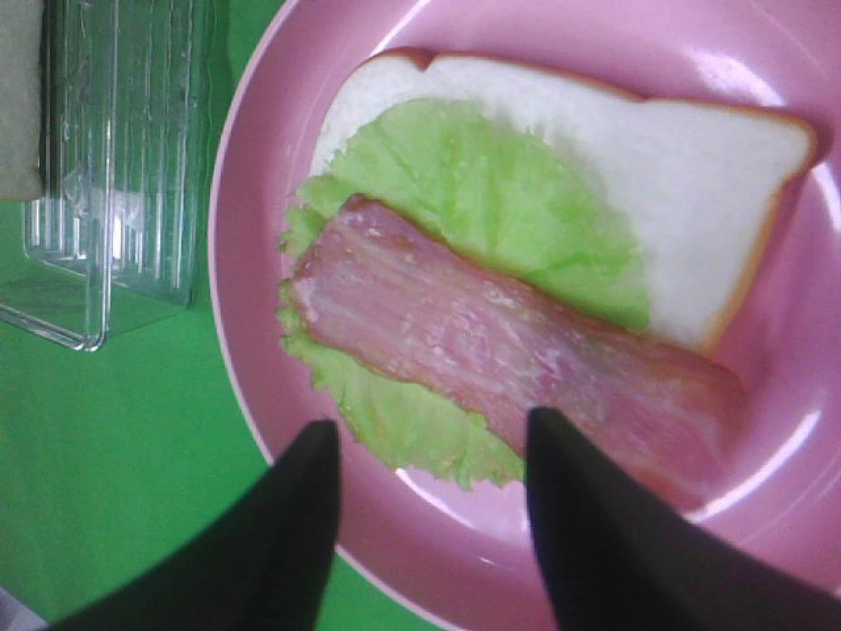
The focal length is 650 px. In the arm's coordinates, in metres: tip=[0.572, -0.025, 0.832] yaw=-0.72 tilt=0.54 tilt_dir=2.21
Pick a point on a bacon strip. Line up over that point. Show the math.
Bacon strip: at (381, 292)
Going straight down, the gripper lands at: (535, 359)
Error right in the image ≈ -0.048 m
Error up in the image ≈ 0.011 m
Image right, in the arm's axes = (cos(yaw), sin(yaw)) = (cos(-0.72), sin(-0.72)) = (0.752, -0.659)
Image up, in the arm's axes = (-sin(yaw), cos(yaw)) = (0.659, 0.752)
Move = error right × image right + error up × image up = -0.048 × (0.752, -0.659) + 0.011 × (0.659, 0.752) = (-0.029, 0.040) m
Goal = tip + move = (0.572, -0.025) + (-0.029, 0.040) = (0.543, 0.015) m
Length of the move = √((-0.029)² + 0.040²) = 0.049 m
Lined up to begin with (within 0.02 m)? 0.049 ≥ 0.02, so no
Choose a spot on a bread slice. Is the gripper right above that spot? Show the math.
Bread slice: at (697, 171)
Going straight down, the gripper lands at: (535, 359)
Error right in the image ≈ 0.034 m
Error up in the image ≈ 0.050 m
Image right, in the arm's axes = (cos(yaw), sin(yaw)) = (cos(-0.72), sin(-0.72)) = (0.752, -0.659)
Image up, in the arm's axes = (-sin(yaw), cos(yaw)) = (0.659, 0.752)
Move = error right × image right + error up × image up = 0.034 × (0.752, -0.659) + 0.050 × (0.659, 0.752) = (0.059, 0.015) m
Goal = tip + move = (0.572, -0.025) + (0.059, 0.015) = (0.631, -0.010) m
Length of the move = √(0.059² + 0.015²) = 0.061 m
Lined up (within 0.02 m)? 0.061 ≥ 0.02, so no
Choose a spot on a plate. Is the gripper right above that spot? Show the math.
Plate: at (448, 551)
Going straight down, the gripper lands at: (535, 359)
Error right in the image ≈ -0.027 m
Error up in the image ≈ -0.073 m
Image right, in the arm's axes = (cos(yaw), sin(yaw)) = (cos(-0.72), sin(-0.72)) = (0.752, -0.659)
Image up, in the arm's axes = (-sin(yaw), cos(yaw)) = (0.659, 0.752)
Move = error right × image right + error up × image up = -0.027 × (0.752, -0.659) + (-0.073) × (0.659, 0.752) = (-0.068, -0.037) m
Goal = tip + move = (0.572, -0.025) + (-0.068, -0.037) = (0.504, -0.062) m
Length of the move = √((-0.068)² + (-0.037)²) = 0.077 m
Lined up (within 0.02 m)? 0.077 ≥ 0.02, so no
